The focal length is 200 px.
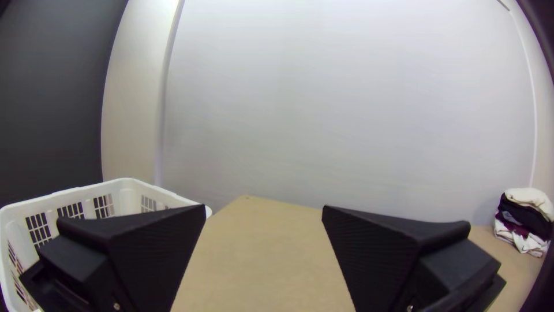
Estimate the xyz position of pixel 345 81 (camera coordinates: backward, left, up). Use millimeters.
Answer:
(-540, -252, 240)

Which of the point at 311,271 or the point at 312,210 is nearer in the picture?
the point at 311,271

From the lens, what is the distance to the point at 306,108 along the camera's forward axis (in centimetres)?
58.9

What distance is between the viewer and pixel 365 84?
523mm

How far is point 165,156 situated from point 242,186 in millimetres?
364

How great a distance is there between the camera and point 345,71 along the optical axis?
1.748ft

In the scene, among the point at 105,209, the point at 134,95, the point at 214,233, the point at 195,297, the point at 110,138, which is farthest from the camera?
the point at 110,138

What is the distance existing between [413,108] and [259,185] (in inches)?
22.79

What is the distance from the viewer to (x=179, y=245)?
0.076 m

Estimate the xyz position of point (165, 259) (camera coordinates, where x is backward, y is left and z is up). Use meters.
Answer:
(-0.064, 0.038, -0.039)

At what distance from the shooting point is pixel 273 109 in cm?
61.9

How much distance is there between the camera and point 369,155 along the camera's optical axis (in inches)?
21.91

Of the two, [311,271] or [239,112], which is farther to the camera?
[239,112]

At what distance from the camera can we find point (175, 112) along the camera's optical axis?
0.724 m

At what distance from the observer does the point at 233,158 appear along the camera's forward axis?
0.684m

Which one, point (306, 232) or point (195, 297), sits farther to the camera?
point (306, 232)

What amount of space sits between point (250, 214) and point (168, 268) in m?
0.427

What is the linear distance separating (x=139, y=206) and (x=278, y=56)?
688 millimetres

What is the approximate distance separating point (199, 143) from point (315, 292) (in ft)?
2.051

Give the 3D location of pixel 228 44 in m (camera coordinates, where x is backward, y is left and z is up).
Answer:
(-0.621, 0.125, 0.413)

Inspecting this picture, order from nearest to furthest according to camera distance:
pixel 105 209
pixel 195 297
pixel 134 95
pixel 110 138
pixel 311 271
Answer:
pixel 195 297 < pixel 311 271 < pixel 105 209 < pixel 134 95 < pixel 110 138

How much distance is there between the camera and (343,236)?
0.084 metres

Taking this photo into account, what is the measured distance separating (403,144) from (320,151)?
27.8 cm
